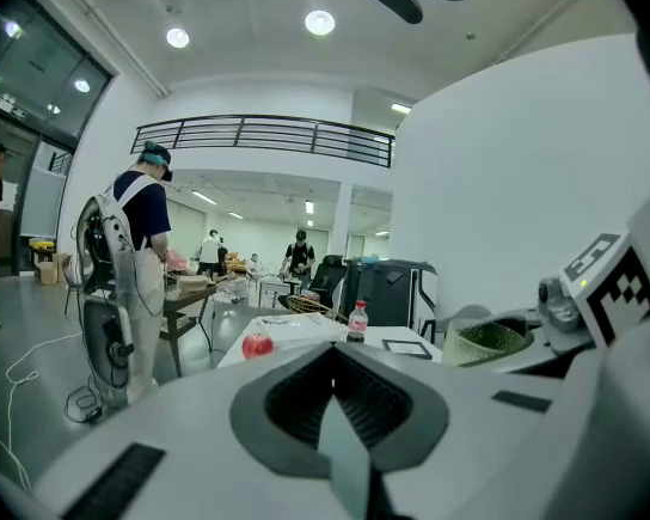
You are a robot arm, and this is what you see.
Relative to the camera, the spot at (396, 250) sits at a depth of two hundred fifty-nine centimetres.
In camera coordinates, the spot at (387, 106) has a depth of three hundred thirty-four centimetres.
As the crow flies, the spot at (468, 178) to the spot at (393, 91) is three hundred twenty-nine centimetres.
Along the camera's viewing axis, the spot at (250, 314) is two hundred sixty-four centimetres out.
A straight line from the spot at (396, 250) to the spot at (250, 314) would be two hundred forty-three centimetres long.
